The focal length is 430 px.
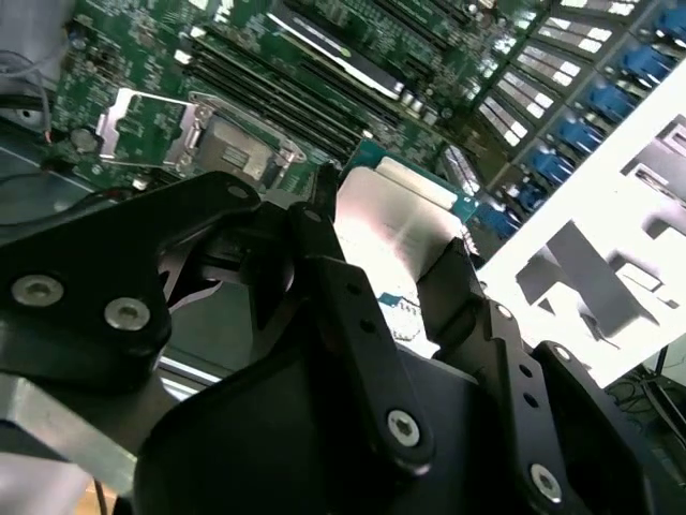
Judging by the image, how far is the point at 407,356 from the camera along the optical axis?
0.092 metres

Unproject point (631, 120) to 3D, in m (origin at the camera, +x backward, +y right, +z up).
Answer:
(-0.188, 0.130, 0.060)

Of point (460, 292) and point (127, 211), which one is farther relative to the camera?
point (460, 292)

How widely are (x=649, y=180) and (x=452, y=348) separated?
1.136 ft

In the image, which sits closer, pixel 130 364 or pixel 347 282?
pixel 130 364

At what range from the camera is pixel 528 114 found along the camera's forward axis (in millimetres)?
253

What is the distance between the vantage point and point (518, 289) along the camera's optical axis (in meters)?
0.434

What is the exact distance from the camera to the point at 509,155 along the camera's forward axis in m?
0.248

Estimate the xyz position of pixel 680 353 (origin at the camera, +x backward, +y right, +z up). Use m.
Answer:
(-1.479, 1.194, -0.351)

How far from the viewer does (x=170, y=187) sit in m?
0.102

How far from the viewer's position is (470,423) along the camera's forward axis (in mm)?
83

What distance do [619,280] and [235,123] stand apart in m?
0.319

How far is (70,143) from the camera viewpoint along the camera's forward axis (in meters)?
0.348

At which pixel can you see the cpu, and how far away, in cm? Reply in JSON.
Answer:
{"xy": [391, 220], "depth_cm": 15.1}

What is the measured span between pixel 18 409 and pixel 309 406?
0.043 metres

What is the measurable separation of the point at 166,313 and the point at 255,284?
0.145 ft

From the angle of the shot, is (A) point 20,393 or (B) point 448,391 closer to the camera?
(A) point 20,393

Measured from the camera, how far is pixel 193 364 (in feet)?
0.946
